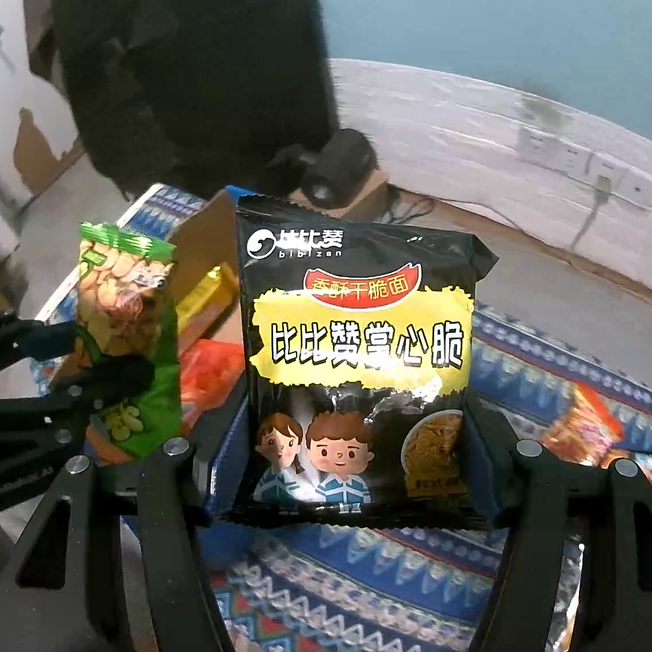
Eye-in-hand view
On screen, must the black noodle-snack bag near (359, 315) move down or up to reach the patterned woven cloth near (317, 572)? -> down
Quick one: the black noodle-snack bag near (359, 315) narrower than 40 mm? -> no
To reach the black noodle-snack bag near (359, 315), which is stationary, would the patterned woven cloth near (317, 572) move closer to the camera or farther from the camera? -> closer
